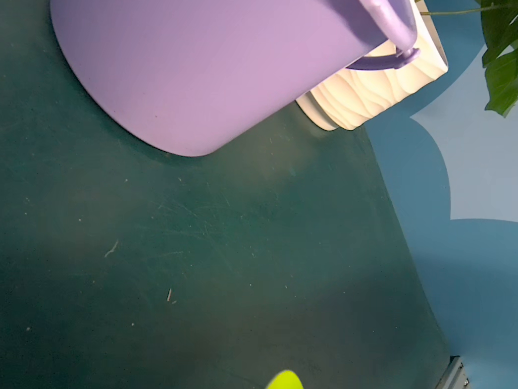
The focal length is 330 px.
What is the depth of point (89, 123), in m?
0.215
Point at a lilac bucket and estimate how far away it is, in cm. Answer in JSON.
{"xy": [209, 13], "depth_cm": 15.7}
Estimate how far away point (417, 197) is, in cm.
62.7
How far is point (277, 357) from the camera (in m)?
0.278
